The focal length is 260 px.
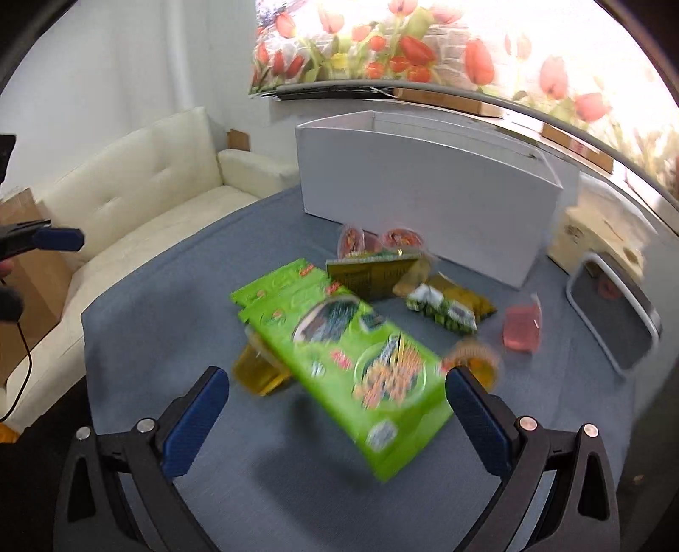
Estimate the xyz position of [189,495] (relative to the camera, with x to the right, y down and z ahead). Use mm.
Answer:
(-92, 128, 108)

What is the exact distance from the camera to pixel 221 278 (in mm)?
249

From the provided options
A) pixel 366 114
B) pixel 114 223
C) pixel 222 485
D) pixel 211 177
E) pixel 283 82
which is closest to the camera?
pixel 222 485

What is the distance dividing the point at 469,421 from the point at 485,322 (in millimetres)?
143

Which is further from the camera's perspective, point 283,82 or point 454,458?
point 283,82

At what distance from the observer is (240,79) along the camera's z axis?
81.0 centimetres

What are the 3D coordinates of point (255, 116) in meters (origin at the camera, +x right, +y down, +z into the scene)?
(-0.330, -0.737, 0.872)

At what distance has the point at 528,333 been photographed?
16.1 centimetres

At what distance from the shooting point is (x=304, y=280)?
0.207 meters

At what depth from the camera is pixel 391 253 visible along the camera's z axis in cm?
20.3

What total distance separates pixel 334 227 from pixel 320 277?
0.119 meters

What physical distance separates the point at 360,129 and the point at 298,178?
541 mm

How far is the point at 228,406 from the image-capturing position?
0.509 ft

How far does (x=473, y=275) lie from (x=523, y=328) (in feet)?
0.284

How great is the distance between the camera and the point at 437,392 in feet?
0.419

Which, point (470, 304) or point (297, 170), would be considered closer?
point (470, 304)

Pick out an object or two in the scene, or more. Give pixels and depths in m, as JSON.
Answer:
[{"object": "cream sofa", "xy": [140, 191], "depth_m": 0.867}]

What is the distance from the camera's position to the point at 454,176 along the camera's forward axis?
196 millimetres
